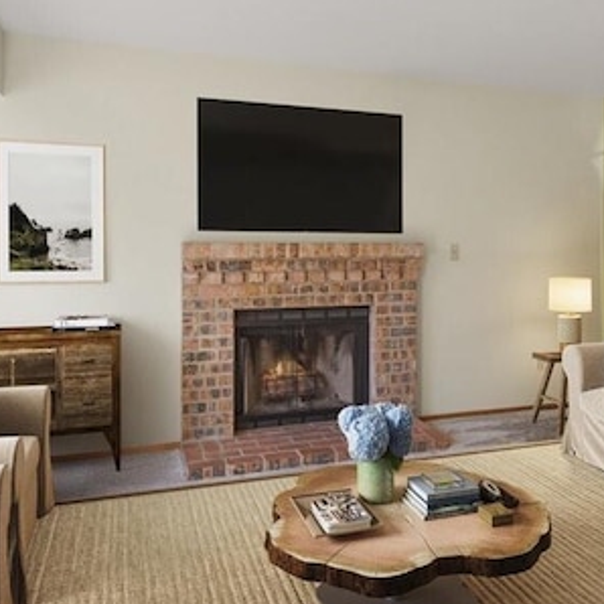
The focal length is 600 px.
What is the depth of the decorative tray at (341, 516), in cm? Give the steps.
Endpoints: (293, 500), (377, 523)
Physical size ≈ 31.0 cm
Size in the image = √((377 − 293)² + (523 − 500)²) = 87 px
Depth = focal length × physical size / size in the image = 600 × 31.0 / 87 = 213.8 cm
